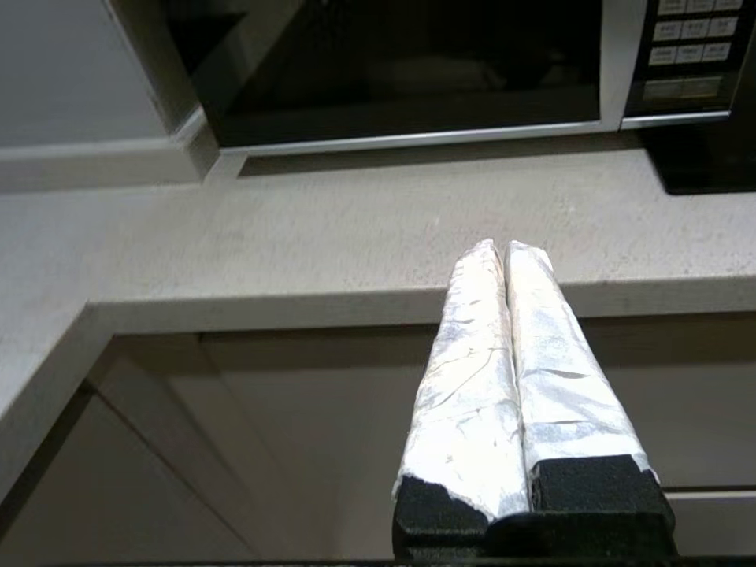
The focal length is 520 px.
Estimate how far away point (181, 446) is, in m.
0.539
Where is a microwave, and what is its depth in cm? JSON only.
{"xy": [327, 75], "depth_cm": 44.4}
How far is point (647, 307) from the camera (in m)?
0.379
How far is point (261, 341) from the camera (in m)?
0.443
